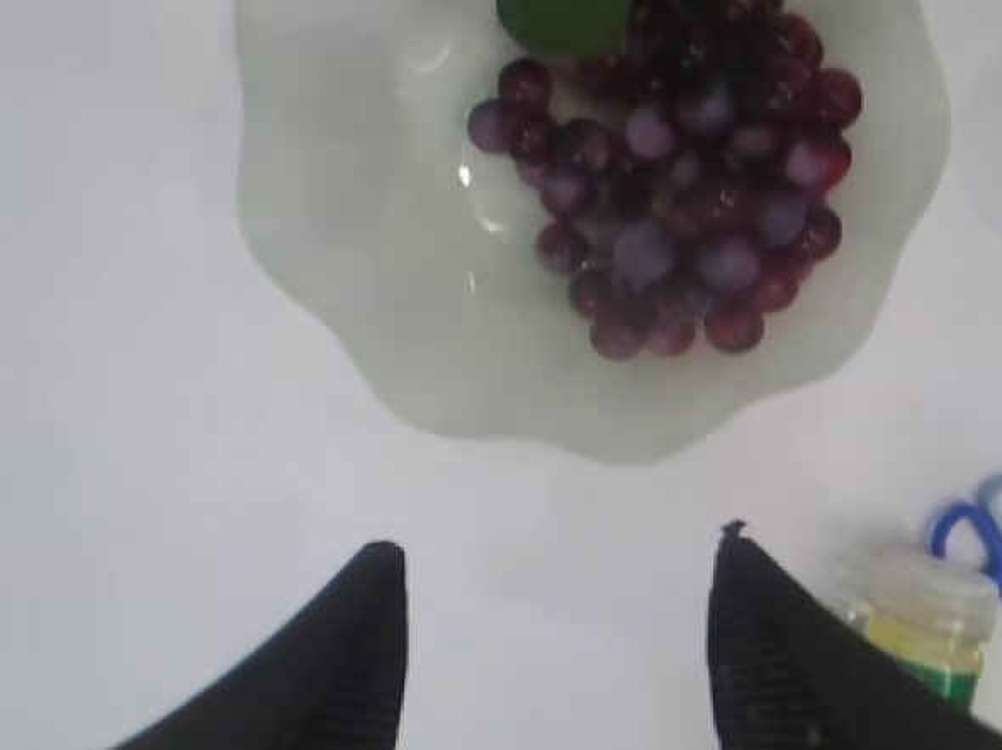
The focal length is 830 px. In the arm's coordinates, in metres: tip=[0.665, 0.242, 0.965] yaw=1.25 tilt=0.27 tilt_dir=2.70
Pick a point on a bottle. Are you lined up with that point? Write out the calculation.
Bottle: pixel (934, 606)
Spot straight below the gripper: (535, 416)
Gap right in the picture ≈ 0.139 m
Gap up in the picture ≈ -0.062 m
Picture right, in the arm's axes = (cos(yaw), sin(yaw)) = (cos(1.25), sin(1.25)) = (0.315, 0.949)
Picture up, in the arm's axes = (-sin(yaw), cos(yaw)) = (-0.949, 0.315)
Move = gap right × picture right + gap up × picture up = 0.139 × (0.315, 0.949) + (-0.062) × (-0.949, 0.315) = (0.103, 0.112) m
New position = tip + move = (0.665, 0.242) + (0.103, 0.112) = (0.768, 0.354) m
Distance to move = √(0.103² + 0.112²) = 0.152 m
Lined up (within 0.02 m)? 0.152 ≥ 0.02, so no
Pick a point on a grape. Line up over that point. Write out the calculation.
Grape: pixel (522, 80)
Spot straight below the gripper: (535, 416)
Gap right in the picture ≈ -0.006 m
Gap up in the picture ≈ 0.115 m
Picture right, in the arm's axes = (cos(yaw), sin(yaw)) = (cos(1.25), sin(1.25)) = (0.315, 0.949)
Picture up, in the arm's axes = (-sin(yaw), cos(yaw)) = (-0.949, 0.315)
Move = gap right × picture right + gap up × picture up = -0.006 × (0.315, 0.949) + 0.115 × (-0.949, 0.315) = (-0.111, 0.031) m
New position = tip + move = (0.665, 0.242) + (-0.111, 0.031) = (0.554, 0.273) m
Distance to move = √((-0.111)² + 0.031²) = 0.115 m
Lined up to begin with (within 0.02 m)? 0.115 ≥ 0.02, so no
